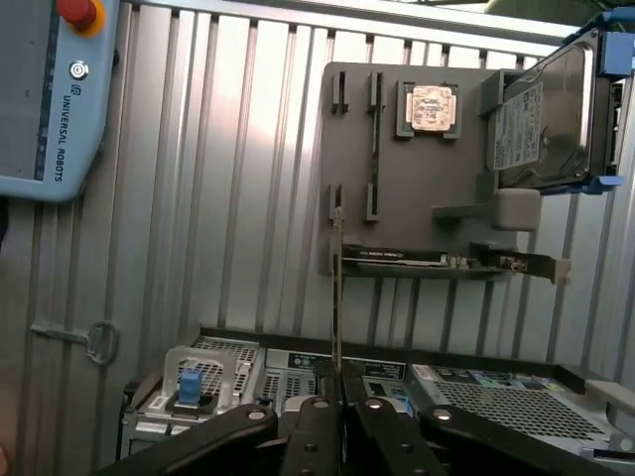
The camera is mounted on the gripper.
Prompt: From where this photo was taken, how far away is point [421, 139]?
Response: Along the camera's viewing axis, point [421, 139] is 0.395 metres out.

Prompt: From this vantage point, how far off is the dark strip at pixel [374, 138]?
Response: From the viewpoint of this photo, the dark strip at pixel [374, 138] is 0.388 metres away.

Prompt: Estimate how far from the lens point [355, 264] is.
Response: From the viewpoint of this photo, point [355, 264] is 0.339 metres away.

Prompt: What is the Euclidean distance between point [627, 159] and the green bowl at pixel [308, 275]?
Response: I can't tell, because I don't see any green bowl.

